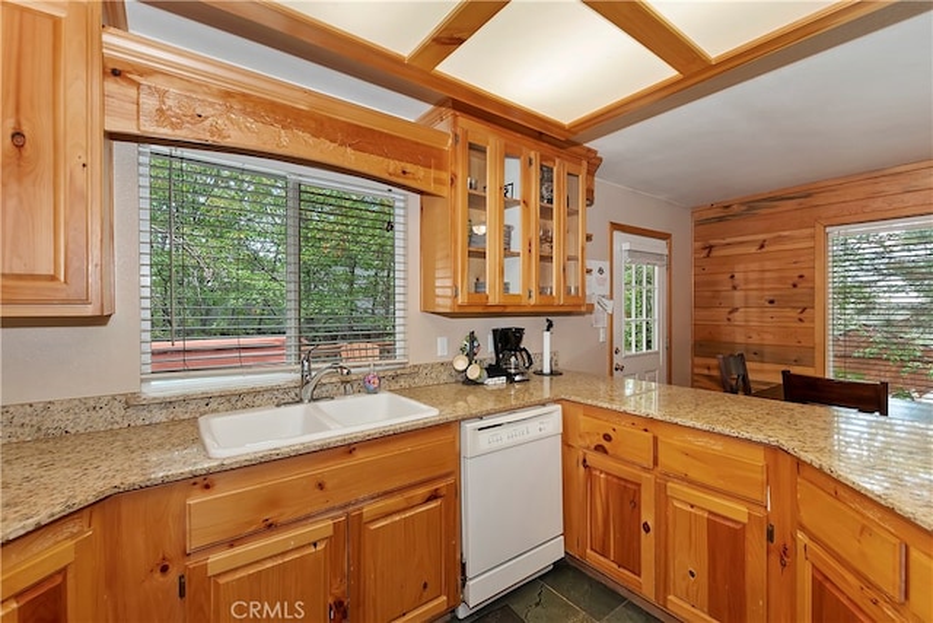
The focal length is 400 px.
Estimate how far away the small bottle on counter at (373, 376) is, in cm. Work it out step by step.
Edge pixels: (372, 363), (372, 393)
Physical size ≈ 15.0 cm
Size in the image = 393 - 363 = 30 px
Depth = focal length × physical size / size in the image = 400 × 15.0 / 30 = 200.0 cm
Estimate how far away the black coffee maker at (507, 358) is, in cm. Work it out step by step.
Edge pixels: (509, 327), (509, 382)
Physical size ≈ 34.8 cm
Size in the image = 382 - 327 = 55 px
Depth = focal length × physical size / size in the image = 400 × 34.8 / 55 = 253.1 cm
